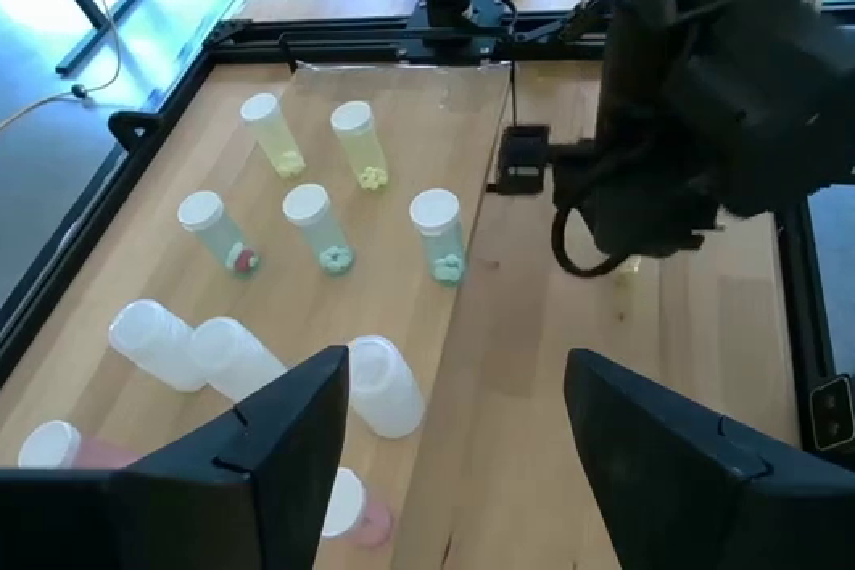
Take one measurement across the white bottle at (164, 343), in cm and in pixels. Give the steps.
True span ≈ 3.5 cm
Edges: (145, 371), (182, 320)
Span in pixels = √((182 - 145)² + (371 - 320)²) = 63 px
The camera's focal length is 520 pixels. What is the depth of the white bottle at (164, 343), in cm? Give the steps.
Depth = focal length · true span / span in pixels = 520 · 3.5 / 63 = 28.9 cm
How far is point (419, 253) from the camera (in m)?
0.337
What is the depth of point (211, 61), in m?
0.769
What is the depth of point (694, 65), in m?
0.218
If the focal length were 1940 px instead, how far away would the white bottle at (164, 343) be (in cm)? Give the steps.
Depth = focal length · true span / span in pixels = 1940 · 3.5 / 63 = 107.8 cm
